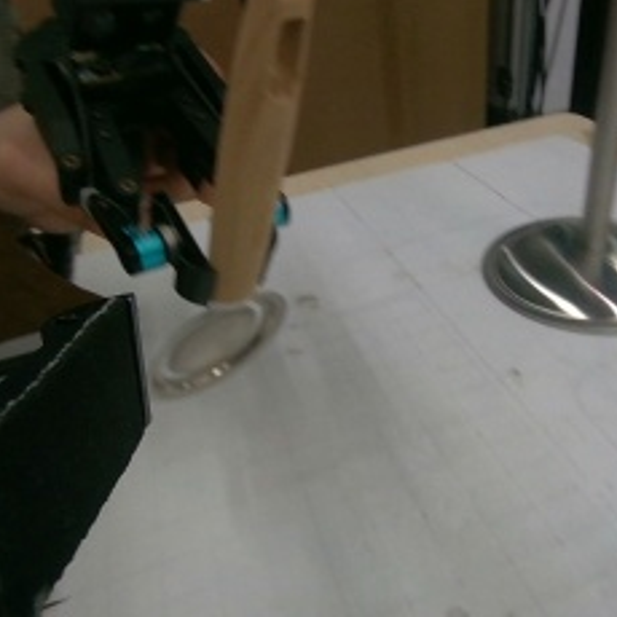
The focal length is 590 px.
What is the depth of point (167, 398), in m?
0.353
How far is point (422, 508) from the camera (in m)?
0.270
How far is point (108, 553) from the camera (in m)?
0.269
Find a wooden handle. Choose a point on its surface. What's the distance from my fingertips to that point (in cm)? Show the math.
Where the fingertips would meet: at (389, 328), depth ≈ 11.2 cm
Wooden handle: at (269, 57), depth ≈ 16.6 cm
Ahead = object depth - fingertip depth = 16.6 - 11.2 = 5.4 cm
Right of the fingertips ≈ -3.0 cm
Down from the fingertips ≈ -7.4 cm
Straight-line distance = √(ahead² + right² + down²) = √(5.4² + (-3.0)² + (-7.4)²) = 9.6 cm
